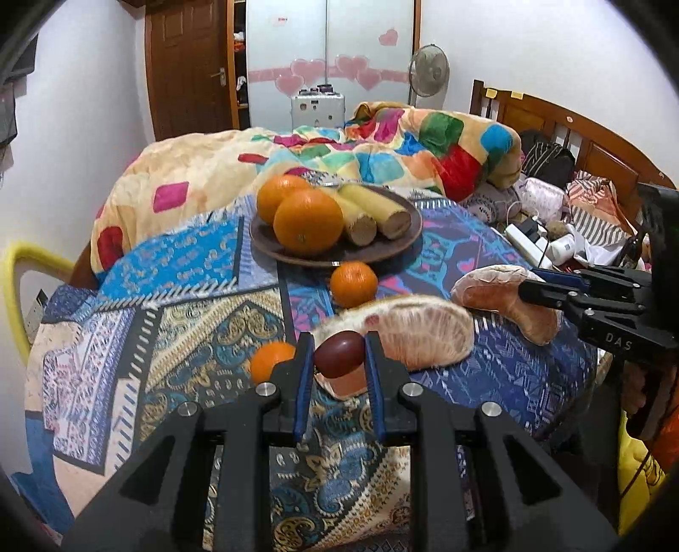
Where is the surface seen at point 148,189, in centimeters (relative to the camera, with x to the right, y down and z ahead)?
(-47.5, -20.9, 49.4)

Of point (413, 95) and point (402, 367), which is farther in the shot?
point (413, 95)

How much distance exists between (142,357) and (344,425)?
173 millimetres

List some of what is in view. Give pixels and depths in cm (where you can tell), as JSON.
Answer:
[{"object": "wooden headboard", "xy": [573, 132]}, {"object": "brown plate", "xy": [408, 242], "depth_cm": 24.6}, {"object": "rumpled colourful blanket", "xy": [382, 149], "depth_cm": 69.4}, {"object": "small dark red fruit", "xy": [340, 353], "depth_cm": 10.9}]

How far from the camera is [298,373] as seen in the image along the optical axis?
3.33 inches

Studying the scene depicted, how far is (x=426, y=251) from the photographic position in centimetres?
27.1

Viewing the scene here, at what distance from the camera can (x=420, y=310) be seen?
0.165 meters

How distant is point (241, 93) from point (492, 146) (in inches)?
74.62

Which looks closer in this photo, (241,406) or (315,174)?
(241,406)

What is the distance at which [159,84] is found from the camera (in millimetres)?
1533

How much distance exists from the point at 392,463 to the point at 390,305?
0.322 ft

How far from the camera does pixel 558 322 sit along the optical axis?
0.484ft

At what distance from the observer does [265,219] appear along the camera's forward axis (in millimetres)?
273

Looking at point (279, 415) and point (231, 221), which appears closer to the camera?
point (279, 415)

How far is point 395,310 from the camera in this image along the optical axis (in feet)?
0.537

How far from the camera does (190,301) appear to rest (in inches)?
8.58

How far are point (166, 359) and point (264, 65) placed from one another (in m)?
2.116

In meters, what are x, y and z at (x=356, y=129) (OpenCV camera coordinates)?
(0.070, -0.639, 1.031)
